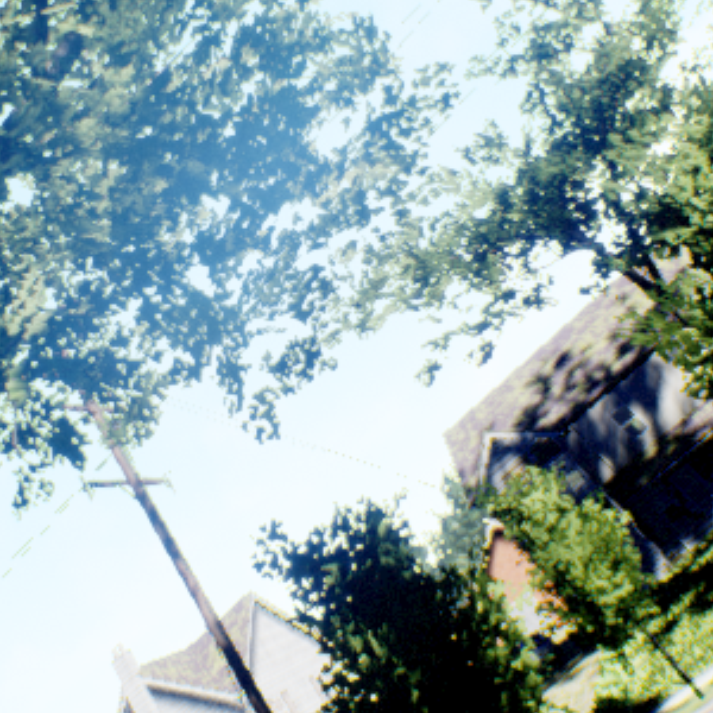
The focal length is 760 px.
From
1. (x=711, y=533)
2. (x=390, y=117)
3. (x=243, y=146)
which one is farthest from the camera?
(x=711, y=533)

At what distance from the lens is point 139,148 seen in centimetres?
365

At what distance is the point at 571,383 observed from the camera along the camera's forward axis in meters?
39.6

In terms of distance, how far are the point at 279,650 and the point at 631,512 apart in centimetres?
2053

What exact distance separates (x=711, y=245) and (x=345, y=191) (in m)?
6.18

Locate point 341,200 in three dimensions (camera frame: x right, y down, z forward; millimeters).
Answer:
(-145, -1286, 6066)

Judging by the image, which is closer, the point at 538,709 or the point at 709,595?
the point at 538,709

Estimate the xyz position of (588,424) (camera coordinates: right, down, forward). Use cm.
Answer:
(1048, 278, 3786)

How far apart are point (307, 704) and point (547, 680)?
45.3 feet

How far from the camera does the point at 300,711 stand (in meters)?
42.6

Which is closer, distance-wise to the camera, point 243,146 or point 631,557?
point 243,146

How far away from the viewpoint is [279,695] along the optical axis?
1656 inches

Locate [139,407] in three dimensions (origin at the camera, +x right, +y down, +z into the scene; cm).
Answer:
(-165, 36, 565)

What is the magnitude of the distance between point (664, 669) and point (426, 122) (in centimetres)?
2191

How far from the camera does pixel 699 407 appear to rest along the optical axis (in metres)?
36.0

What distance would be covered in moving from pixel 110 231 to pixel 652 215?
8.47 m

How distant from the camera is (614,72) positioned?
22750 millimetres

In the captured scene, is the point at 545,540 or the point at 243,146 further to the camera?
the point at 545,540

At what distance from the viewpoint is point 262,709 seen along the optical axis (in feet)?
40.1

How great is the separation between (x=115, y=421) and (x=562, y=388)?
30570mm

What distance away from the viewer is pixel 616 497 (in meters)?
36.3

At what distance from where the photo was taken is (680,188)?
34.2ft

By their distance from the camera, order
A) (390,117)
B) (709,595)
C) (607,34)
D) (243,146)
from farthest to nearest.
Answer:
(709,595) > (607,34) > (390,117) > (243,146)
